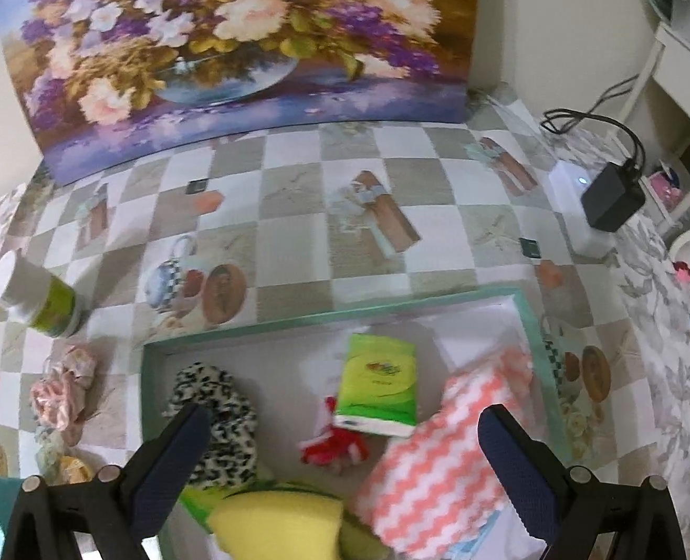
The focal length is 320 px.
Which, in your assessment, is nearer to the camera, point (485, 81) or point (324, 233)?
point (324, 233)

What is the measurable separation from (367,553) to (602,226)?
0.35 metres

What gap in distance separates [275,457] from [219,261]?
168 mm

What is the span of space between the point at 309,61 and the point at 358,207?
0.18 metres

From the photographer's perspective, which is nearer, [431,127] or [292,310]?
[292,310]

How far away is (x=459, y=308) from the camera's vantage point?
237mm

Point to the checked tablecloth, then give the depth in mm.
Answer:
[283, 193], 298 mm

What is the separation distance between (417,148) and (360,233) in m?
0.14

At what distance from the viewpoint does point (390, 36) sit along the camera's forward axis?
27.4 centimetres

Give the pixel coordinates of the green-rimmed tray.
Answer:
(540, 359)

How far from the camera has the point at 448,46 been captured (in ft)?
0.92

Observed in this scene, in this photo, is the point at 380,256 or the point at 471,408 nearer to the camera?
the point at 471,408

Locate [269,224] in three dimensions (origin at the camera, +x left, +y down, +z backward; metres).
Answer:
(0.067, -0.050, -0.282)

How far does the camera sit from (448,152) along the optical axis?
0.33 meters

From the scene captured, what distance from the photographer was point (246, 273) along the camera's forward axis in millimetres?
261

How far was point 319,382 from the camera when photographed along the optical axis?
0.22m

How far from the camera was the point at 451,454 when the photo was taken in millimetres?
153

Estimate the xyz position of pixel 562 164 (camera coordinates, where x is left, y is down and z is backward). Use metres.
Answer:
(-0.252, -0.142, -0.297)

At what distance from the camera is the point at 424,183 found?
0.989 ft
